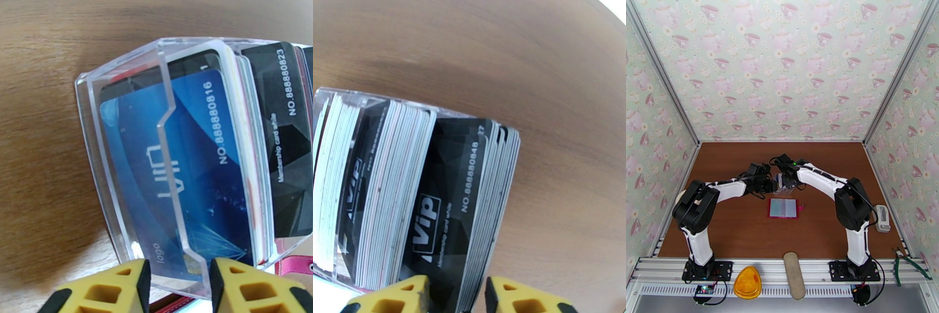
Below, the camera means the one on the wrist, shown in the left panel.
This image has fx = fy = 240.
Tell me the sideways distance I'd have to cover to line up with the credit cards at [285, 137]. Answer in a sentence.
My estimate is 1.4 inches to the right.

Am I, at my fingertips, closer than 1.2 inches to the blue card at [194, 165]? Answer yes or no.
No

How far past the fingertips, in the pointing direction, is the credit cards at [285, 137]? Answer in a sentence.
It's 0.7 inches.

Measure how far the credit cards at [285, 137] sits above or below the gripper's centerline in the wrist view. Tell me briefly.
Looks like 1.9 inches up.

